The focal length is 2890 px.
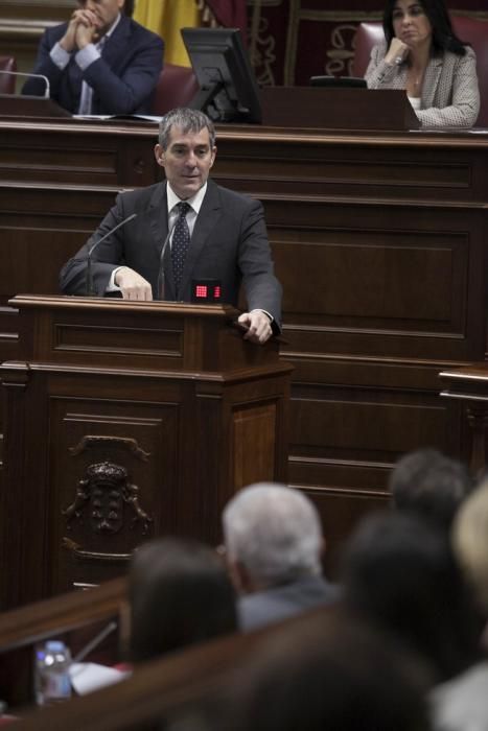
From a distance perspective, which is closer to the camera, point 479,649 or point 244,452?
point 479,649

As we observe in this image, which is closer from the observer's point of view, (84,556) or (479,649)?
(479,649)

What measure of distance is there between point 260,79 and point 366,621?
14021 millimetres

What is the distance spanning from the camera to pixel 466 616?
3.35m

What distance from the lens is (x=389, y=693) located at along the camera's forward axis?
248cm

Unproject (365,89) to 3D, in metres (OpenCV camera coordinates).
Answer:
(0.46, -1.05, 11.02)

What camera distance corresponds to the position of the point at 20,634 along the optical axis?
13.7 feet

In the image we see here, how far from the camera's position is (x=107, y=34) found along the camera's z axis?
1295 cm

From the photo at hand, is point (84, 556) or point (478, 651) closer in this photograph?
point (478, 651)

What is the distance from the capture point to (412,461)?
16.3 ft

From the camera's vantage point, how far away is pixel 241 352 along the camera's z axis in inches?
326

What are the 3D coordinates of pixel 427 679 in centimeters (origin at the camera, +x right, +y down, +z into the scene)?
(17, 29, 265)

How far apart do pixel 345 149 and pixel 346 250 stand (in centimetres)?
38

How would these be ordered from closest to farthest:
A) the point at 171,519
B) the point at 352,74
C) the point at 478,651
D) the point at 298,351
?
1. the point at 478,651
2. the point at 171,519
3. the point at 298,351
4. the point at 352,74

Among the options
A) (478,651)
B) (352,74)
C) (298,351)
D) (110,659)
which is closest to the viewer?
(478,651)

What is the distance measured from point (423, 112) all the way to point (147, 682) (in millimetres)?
8851

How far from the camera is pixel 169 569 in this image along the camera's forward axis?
3604 millimetres

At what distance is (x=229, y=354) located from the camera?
319 inches

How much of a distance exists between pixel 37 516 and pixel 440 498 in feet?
12.1

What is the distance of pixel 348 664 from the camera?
97.7 inches

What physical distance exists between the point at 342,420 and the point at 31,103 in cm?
186

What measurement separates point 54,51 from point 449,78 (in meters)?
1.84

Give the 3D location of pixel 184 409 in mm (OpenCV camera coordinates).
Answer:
(-166, 123, 8039)
